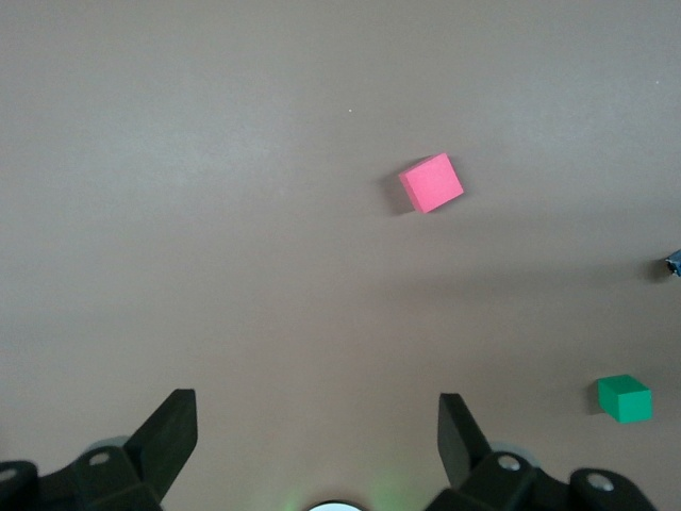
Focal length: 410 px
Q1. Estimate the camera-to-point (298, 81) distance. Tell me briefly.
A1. The camera is separated from point (298, 81) by 56.7 cm.

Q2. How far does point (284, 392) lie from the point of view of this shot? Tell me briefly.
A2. Point (284, 392) sits 65.6 cm from the camera.

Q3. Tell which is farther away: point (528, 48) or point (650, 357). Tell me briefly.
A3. Looking at point (528, 48) and point (650, 357), the one further back is point (650, 357).

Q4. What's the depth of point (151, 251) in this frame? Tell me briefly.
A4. Looking through the camera, point (151, 251) is about 60.9 cm away.

